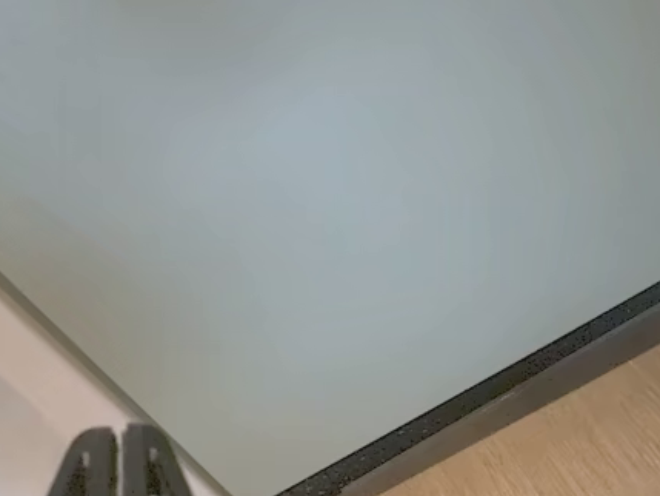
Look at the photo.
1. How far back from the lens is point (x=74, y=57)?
Roughly 13.9in
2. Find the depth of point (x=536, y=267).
Roughly 20.5in
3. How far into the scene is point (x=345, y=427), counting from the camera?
Roughly 21.3in
